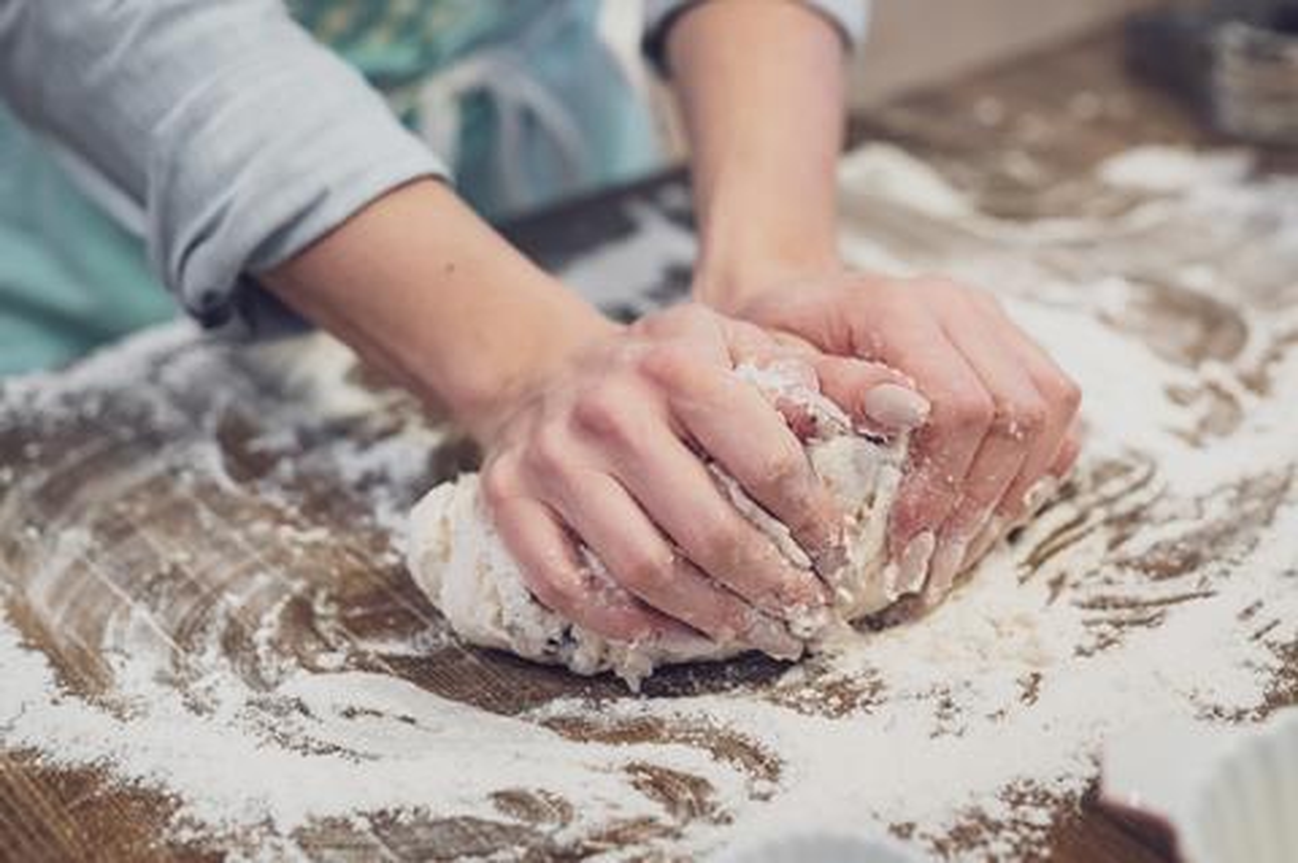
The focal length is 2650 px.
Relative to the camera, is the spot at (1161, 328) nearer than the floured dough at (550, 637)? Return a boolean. false
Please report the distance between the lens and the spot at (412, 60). 137.7 cm
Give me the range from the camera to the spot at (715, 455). 104.0 cm
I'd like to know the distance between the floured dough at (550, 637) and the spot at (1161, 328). 40.5 cm
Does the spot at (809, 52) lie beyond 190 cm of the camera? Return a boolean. false
